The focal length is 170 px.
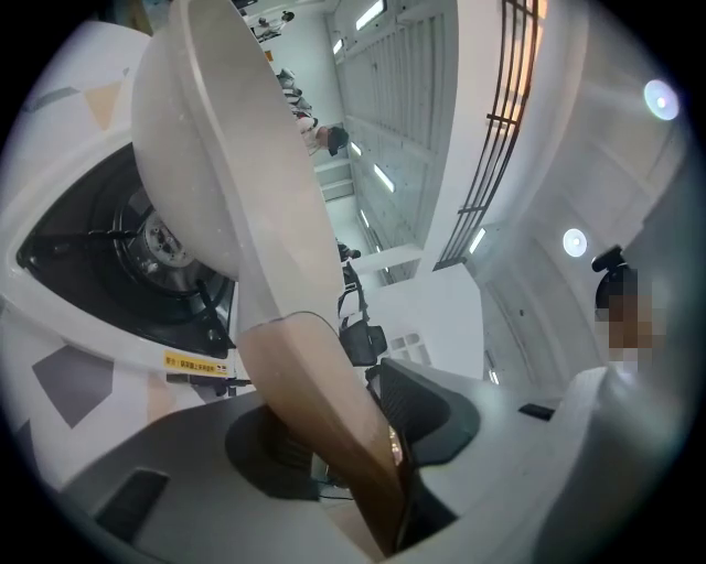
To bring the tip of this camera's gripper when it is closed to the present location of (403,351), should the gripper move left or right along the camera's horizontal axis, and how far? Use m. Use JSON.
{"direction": "right", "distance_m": 0.904}

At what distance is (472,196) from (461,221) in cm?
56.7

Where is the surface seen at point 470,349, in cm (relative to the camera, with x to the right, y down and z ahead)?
(236.0, 135.9, 279.8)

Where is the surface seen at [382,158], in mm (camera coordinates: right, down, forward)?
(736, -3152, 3584)

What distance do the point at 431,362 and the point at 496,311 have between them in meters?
3.081

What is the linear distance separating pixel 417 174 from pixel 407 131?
0.818 meters

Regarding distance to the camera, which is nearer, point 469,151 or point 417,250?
point 469,151

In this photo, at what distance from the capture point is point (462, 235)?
312.7 centimetres

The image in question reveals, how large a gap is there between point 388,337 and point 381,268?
4.386ft

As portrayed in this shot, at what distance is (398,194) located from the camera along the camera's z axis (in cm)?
361.8

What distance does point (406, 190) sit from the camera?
10.505 ft

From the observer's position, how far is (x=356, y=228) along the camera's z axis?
5063 mm

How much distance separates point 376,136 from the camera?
3309 mm

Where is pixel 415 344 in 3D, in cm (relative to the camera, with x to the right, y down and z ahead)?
(115.4, 115.1, 286.8)

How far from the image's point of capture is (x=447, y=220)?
2386 mm

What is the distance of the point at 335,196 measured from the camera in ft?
16.405

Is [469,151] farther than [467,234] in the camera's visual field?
No

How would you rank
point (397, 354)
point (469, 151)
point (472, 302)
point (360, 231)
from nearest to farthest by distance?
point (469, 151) < point (397, 354) < point (472, 302) < point (360, 231)

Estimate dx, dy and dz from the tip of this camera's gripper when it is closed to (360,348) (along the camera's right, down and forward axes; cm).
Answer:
(7.0, 68.2, 165.0)

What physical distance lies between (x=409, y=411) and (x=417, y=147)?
3.382 metres

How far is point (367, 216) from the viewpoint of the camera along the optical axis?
5283mm

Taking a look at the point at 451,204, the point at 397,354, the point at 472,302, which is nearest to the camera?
the point at 451,204

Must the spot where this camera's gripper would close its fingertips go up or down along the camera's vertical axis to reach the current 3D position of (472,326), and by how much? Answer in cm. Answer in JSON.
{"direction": "down", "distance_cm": 88.4}

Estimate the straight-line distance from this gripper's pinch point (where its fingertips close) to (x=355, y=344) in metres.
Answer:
1.797

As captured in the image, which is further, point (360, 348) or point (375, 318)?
point (375, 318)

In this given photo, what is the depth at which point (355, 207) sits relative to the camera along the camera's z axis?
5.147 metres

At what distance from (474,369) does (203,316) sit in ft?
12.916
